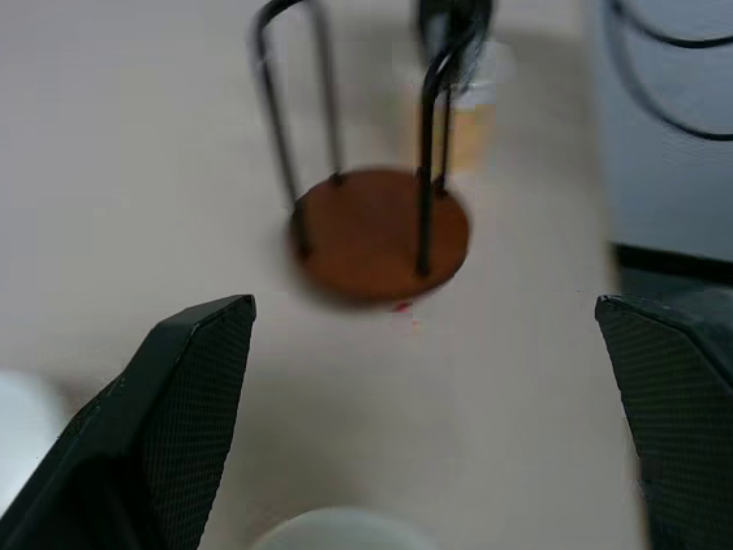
What's the camera-distance offset of the spot at pixel x=658, y=327 beyond the spot at pixel x=43, y=464?
A. 2.1 cm B. 1.0 cm
A
distance from camera to the spot at pixel x=113, y=389?
A. 6.6 cm B. 4.6 cm
A
Range to the spot at pixel x=669, y=364?
A. 4.6 cm B. 22.3 cm C. 13.2 cm D. 7.8 cm
D
What is the true 3D distance from the spot at pixel x=193, y=467 to the spot at pixel x=43, y=464?
A. 4.0 cm B. 1.9 cm
B
what depth is the spot at pixel x=663, y=407 at
A. 3.0 cm B. 1.9 cm C. 4.9 cm D. 8.0 cm
D
Can you tell how far the spot at pixel x=193, y=467 is from the camera?
A. 28.1 cm B. 14.2 cm C. 7.2 cm D. 55.5 cm
C
Find the depth of the spot at pixel x=172, y=536.
A. 17.2 cm B. 6.7 cm C. 10.7 cm
B
